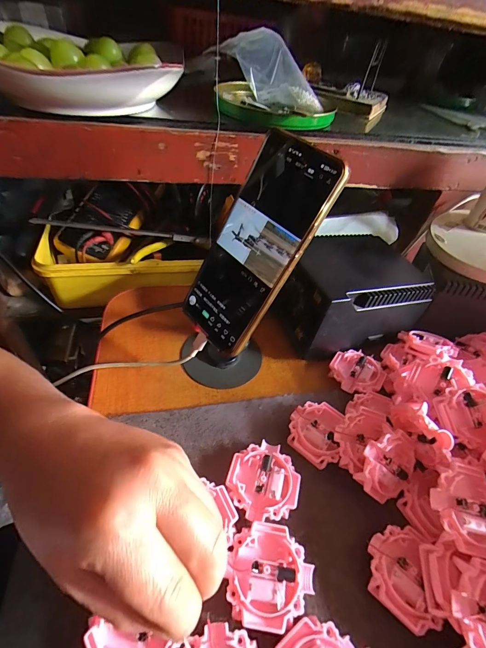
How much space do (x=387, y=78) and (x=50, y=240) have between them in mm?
571

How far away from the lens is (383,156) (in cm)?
34.9

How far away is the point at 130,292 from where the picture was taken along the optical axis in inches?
15.10

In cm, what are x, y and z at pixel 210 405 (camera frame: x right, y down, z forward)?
(-2.9, 7.4, 28.8)

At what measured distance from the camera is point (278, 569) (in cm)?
19.9

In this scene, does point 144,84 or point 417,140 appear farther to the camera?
point 417,140

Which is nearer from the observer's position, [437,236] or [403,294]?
[403,294]

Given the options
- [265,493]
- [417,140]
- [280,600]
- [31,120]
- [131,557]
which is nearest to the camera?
[131,557]

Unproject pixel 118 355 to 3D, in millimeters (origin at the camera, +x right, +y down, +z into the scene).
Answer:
(-126, 32, 321)

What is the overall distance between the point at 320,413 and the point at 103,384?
202mm

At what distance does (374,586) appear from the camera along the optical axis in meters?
0.202

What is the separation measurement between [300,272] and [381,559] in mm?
240

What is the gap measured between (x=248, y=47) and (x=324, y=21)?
39.7cm

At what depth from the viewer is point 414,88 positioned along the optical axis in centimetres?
55.0

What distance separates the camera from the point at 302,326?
327 millimetres

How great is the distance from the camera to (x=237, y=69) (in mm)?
368

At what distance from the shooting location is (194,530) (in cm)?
14.4

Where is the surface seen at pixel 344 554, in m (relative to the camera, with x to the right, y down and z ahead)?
(0.070, 0.160, 0.220)

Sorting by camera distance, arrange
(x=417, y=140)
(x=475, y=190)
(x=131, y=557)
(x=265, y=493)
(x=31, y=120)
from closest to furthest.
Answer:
(x=131, y=557) → (x=265, y=493) → (x=31, y=120) → (x=417, y=140) → (x=475, y=190)

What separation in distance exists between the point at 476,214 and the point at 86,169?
426mm

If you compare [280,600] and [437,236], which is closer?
[280,600]

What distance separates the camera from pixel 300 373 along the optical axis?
0.332 meters

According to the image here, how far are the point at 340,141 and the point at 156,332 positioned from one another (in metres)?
0.281
